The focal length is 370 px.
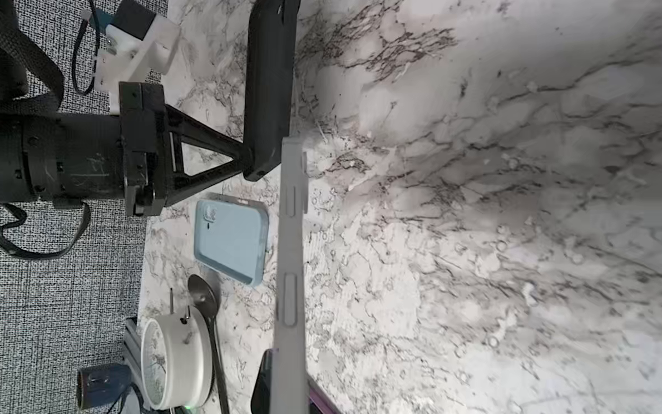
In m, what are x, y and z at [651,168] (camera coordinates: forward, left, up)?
(0.168, -0.128, 0.014)

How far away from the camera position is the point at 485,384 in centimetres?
20.4

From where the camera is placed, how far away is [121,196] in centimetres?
25.1

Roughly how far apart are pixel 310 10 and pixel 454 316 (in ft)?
0.87

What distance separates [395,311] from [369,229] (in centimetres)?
5.6

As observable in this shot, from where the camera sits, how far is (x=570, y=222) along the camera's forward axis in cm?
18.6

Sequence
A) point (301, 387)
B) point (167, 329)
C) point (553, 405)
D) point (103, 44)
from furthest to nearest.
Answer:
point (167, 329), point (103, 44), point (553, 405), point (301, 387)

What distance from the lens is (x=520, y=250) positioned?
199 mm

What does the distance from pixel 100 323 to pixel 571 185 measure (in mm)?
757

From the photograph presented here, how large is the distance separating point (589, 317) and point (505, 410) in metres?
0.06

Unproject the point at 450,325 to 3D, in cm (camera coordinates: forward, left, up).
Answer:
(22.1, -6.7, -6.5)

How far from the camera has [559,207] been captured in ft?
0.62

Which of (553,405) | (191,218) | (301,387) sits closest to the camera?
(301,387)

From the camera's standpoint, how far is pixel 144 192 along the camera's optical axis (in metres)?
0.25

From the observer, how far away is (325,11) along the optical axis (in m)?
0.32

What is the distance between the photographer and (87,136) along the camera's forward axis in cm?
23.2

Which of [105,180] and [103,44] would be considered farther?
[103,44]

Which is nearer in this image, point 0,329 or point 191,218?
point 191,218

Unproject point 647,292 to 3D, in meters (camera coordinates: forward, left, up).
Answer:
(0.164, -0.126, -0.033)

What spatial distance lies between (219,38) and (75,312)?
526 mm

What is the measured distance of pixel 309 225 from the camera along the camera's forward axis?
31.5 centimetres

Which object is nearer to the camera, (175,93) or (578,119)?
(578,119)

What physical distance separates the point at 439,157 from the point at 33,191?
25.9 centimetres
